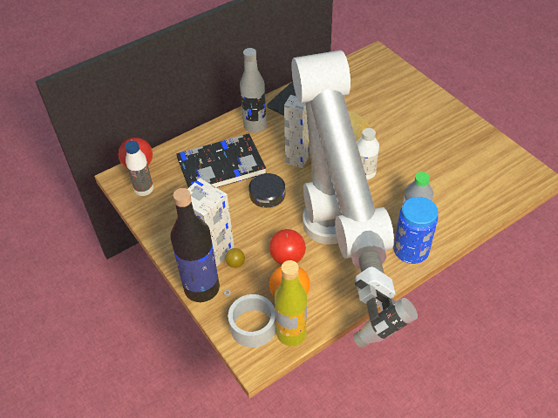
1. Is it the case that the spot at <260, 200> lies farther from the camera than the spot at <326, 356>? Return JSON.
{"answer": false}
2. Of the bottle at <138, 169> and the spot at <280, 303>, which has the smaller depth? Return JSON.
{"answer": "spot at <280, 303>"}
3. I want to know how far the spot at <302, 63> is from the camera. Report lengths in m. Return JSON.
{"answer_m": 1.24}
